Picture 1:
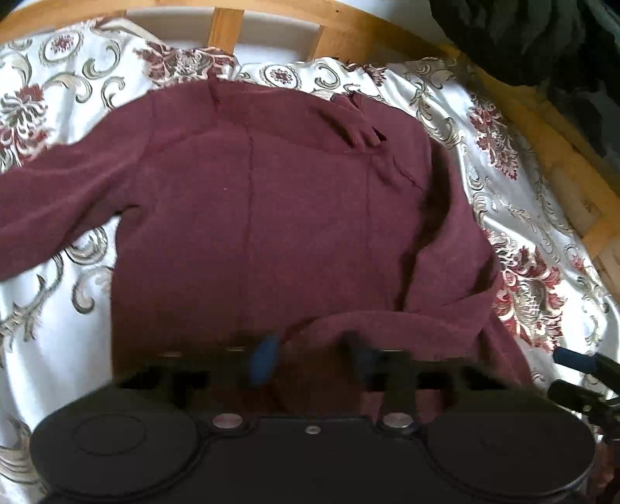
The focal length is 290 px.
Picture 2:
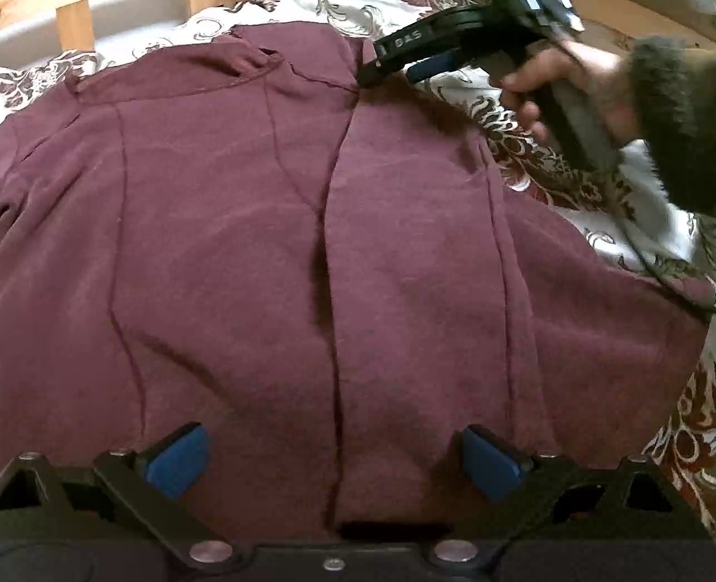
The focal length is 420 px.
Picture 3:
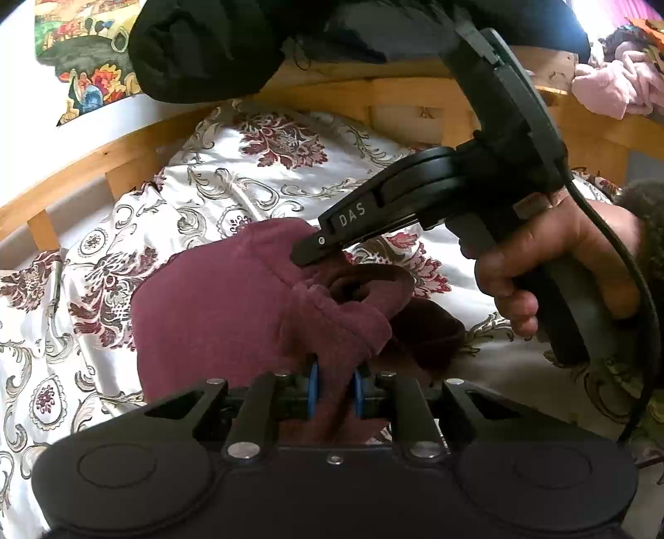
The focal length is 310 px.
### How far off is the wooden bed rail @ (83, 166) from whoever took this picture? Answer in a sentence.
Along the camera's viewing axis, the wooden bed rail @ (83, 166) is 39.9 cm out.

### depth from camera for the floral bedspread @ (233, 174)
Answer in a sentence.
Measured from the camera, the floral bedspread @ (233, 174) is 41.9 cm away.

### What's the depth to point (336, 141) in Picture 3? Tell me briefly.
The depth of point (336, 141) in Picture 3 is 49.0 cm.

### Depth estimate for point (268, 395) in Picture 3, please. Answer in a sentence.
Looking through the camera, point (268, 395) in Picture 3 is about 8.5 cm away.

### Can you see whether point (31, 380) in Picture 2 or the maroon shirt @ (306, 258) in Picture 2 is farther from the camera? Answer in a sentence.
Of point (31, 380) in Picture 2 and the maroon shirt @ (306, 258) in Picture 2, the one with the larger depth is the maroon shirt @ (306, 258) in Picture 2.

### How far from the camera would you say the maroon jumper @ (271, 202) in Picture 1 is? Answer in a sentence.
The photo places the maroon jumper @ (271, 202) in Picture 1 at a depth of 23.8 cm.

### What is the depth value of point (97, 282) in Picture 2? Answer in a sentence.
The estimated depth of point (97, 282) in Picture 2 from the camera is 18.7 cm.

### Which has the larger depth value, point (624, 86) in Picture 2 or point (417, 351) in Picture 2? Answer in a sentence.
Of the two, point (624, 86) in Picture 2 and point (417, 351) in Picture 2, the farther is point (624, 86) in Picture 2.

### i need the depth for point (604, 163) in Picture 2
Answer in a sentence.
Looking through the camera, point (604, 163) in Picture 2 is about 23.6 cm away.

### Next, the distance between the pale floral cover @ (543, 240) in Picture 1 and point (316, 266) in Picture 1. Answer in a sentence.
Point (316, 266) in Picture 1 lies at a distance from the pale floral cover @ (543, 240) in Picture 1 of about 38.8 cm.

